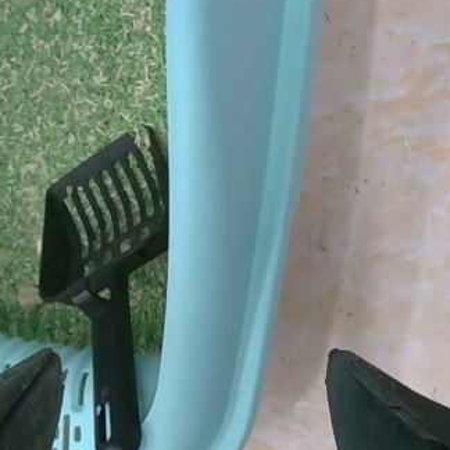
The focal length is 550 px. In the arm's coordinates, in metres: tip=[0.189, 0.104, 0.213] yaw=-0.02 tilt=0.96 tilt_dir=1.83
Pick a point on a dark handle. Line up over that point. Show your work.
Dark handle: at (117, 410)
Spot straight below the gripper: (320, 325)
Offset right in the picture ~ -0.074 m
Offset up in the picture ~ -0.036 m
Picture right, in the arm's axes = (cos(yaw), sin(yaw)) = (cos(-0.02), sin(-0.02)) = (1.000, -0.020)
Picture up, in the arm's axes = (-sin(yaw), cos(yaw)) = (0.020, 1.000)
Move = offset right * picture right + offset up * picture up = -0.074 * (1.000, -0.020) + (-0.036) * (0.020, 1.000) = (-0.075, -0.035) m
New position = tip + move = (0.189, 0.104) + (-0.075, -0.035) = (0.114, 0.069) m
Distance to move = sqrt((-0.075)**2 + (-0.035)**2) = 0.083 m
Lined up to begin with (within 0.02 m)? 0.083 >= 0.02, so no
